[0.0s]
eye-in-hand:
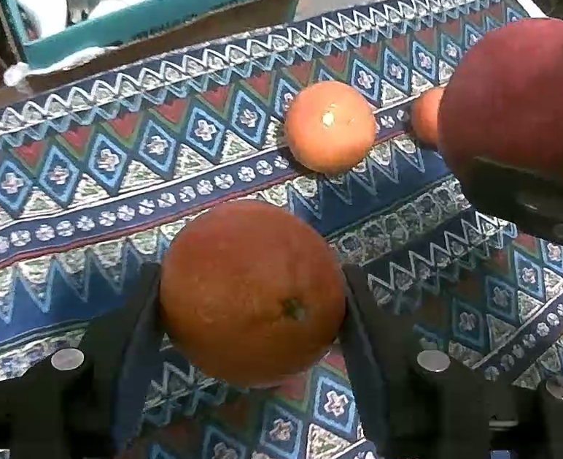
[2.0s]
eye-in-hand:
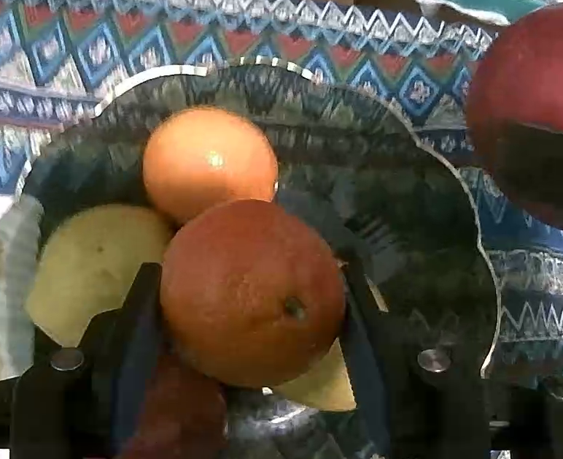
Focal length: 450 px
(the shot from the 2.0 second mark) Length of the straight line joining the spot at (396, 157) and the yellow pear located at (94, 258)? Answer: About 15.7 centimeters.
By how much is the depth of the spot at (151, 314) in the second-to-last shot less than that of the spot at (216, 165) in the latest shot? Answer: 9.9 centimeters.
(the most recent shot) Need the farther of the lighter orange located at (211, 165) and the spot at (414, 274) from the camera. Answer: The spot at (414, 274).
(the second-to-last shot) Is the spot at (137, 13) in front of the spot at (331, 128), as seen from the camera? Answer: No.
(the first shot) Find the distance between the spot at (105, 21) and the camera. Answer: About 37.4 centimeters.
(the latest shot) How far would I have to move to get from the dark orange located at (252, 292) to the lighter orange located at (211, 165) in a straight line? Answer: About 11.6 centimeters.
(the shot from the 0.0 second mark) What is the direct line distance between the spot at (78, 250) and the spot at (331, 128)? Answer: About 17.9 centimeters.
